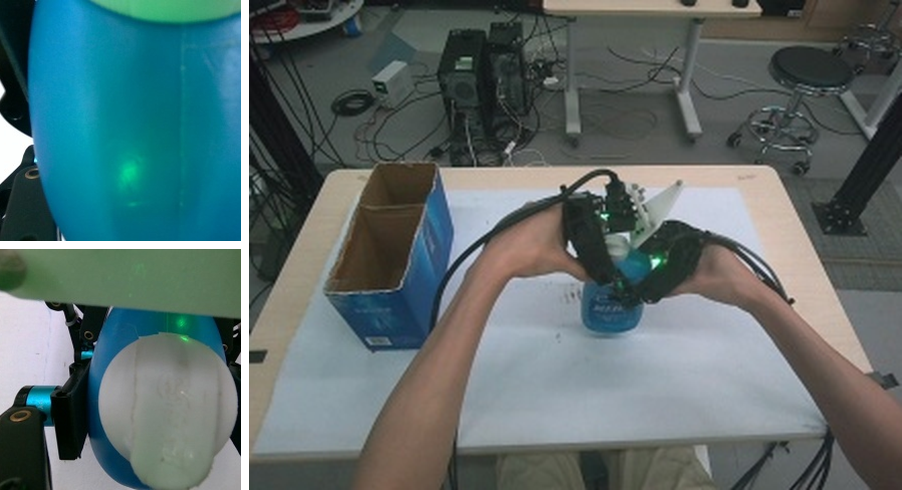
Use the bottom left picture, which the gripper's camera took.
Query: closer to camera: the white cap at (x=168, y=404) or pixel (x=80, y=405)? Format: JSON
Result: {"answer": "white cap at (x=168, y=404)"}
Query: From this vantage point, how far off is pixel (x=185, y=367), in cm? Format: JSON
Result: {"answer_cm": 5.9}
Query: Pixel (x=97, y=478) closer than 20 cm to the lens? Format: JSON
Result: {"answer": false}
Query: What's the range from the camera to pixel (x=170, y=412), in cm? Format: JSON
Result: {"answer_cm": 5.6}
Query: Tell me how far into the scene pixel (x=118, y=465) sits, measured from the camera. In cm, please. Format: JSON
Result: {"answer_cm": 8.3}
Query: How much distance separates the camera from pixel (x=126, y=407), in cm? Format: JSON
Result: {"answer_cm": 6.2}
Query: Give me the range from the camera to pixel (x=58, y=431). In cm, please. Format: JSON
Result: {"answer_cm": 8.0}
